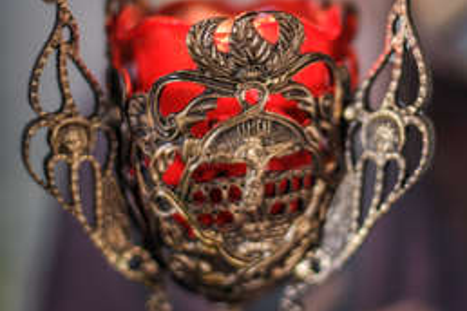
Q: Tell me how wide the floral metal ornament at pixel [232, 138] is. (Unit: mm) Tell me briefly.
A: Something like 69 mm.
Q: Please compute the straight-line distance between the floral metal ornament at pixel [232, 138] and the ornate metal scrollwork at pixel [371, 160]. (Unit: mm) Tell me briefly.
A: roughly 60 mm
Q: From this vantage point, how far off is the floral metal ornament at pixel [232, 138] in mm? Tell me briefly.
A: Close to 348 mm.
